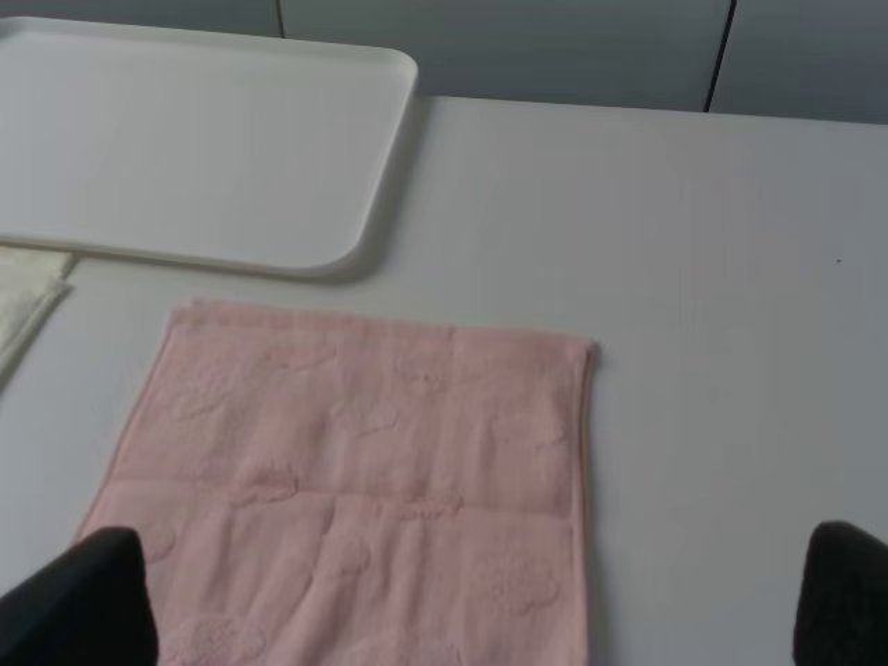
how far left-right is the pink towel at x=376, y=458 relative to the hand
a. left 37 mm
b. right 37 mm
Answer:
a.
